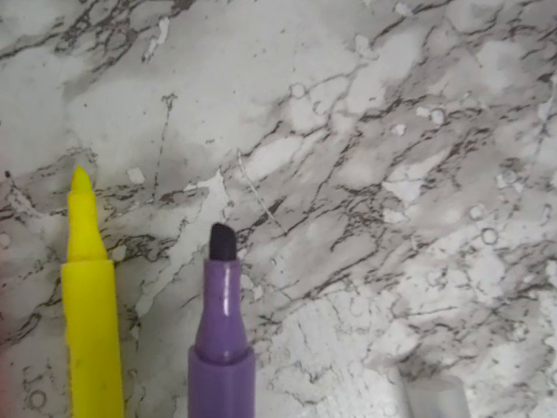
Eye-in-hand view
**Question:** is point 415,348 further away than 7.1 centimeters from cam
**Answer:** yes

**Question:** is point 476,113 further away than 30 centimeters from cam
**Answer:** no

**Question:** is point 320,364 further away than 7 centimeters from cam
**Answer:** yes

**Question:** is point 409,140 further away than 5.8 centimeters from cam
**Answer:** yes

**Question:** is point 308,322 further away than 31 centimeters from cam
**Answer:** no

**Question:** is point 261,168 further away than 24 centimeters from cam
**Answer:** no

